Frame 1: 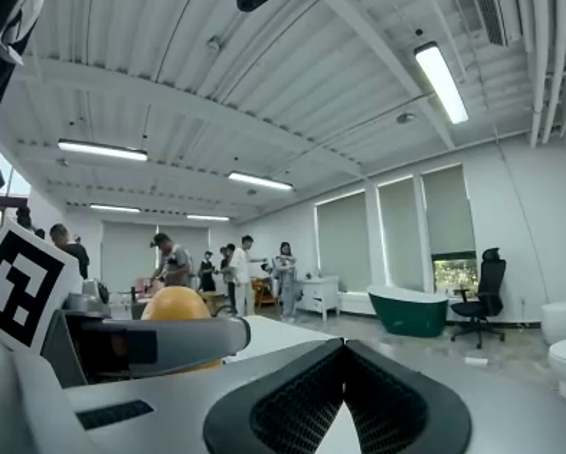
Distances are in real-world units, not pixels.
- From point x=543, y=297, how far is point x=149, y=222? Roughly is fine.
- 8.1 m
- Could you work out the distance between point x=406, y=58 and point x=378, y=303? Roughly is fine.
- 3.0 m
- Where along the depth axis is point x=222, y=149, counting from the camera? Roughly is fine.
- 3.2 m
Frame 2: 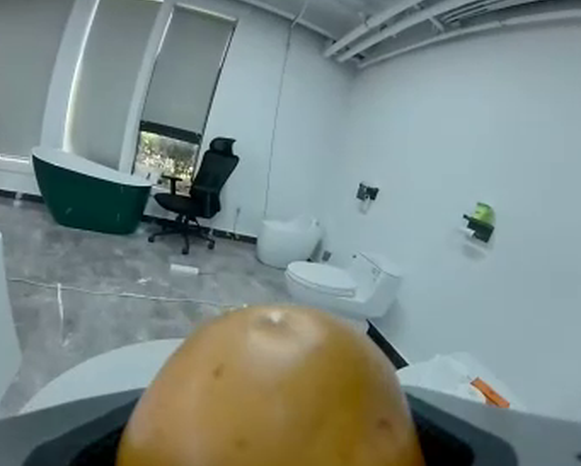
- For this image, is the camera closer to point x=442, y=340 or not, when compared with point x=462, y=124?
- yes
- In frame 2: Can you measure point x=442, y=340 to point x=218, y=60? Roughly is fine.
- 3.3 m
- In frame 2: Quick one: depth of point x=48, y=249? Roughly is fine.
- 1.5 m
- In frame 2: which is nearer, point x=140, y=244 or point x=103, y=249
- point x=103, y=249
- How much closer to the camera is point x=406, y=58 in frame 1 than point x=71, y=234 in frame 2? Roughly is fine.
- 0.4 m
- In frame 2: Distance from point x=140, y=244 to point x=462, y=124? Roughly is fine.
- 2.8 m
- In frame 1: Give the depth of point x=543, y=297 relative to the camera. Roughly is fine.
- 1.4 m
